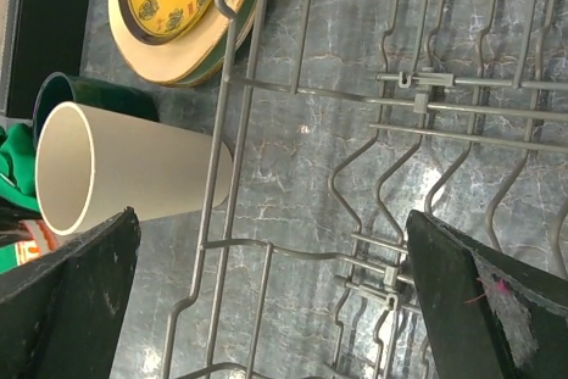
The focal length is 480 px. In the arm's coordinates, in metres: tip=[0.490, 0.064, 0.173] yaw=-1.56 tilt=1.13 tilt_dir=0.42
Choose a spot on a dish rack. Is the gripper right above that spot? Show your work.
Dish rack: pixel (512, 102)
Where the gripper would land: (453, 217)
Gap right in the image ≈ 0.036 m
Gap up in the image ≈ 0.060 m
Image right, in the arm's axes = (cos(yaw), sin(yaw)) = (cos(-1.56), sin(-1.56)) = (0.011, -1.000)
Image up, in the arm's axes = (-sin(yaw), cos(yaw)) = (1.000, 0.011)
Move = gap right · image right + gap up · image up = 0.036 · (0.011, -1.000) + 0.060 · (1.000, 0.011) = (0.060, -0.035) m
New position = tip + move = (0.490, 0.064) + (0.060, -0.035) = (0.550, 0.029) m
Length of the move = √(0.060² + (-0.035)²) = 0.069 m
Lined up (within 0.02 m)? 0.069 ≥ 0.02, so no
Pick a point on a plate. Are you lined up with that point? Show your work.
Plate: pixel (165, 62)
Where the gripper would land: (453, 217)
Gap right in the image ≈ -0.223 m
Gap up in the image ≈ 0.127 m
Image right, in the arm's axes = (cos(yaw), sin(yaw)) = (cos(-1.56), sin(-1.56)) = (0.011, -1.000)
Image up, in the arm's axes = (-sin(yaw), cos(yaw)) = (1.000, 0.011)
Move = gap right · image right + gap up · image up = -0.223 · (0.011, -1.000) + 0.127 · (1.000, 0.011) = (0.125, 0.224) m
New position = tip + move = (0.490, 0.064) + (0.125, 0.224) = (0.615, 0.288) m
Length of the move = √(0.125² + 0.224²) = 0.257 m
Lined up (within 0.02 m)? 0.257 ≥ 0.02, so no
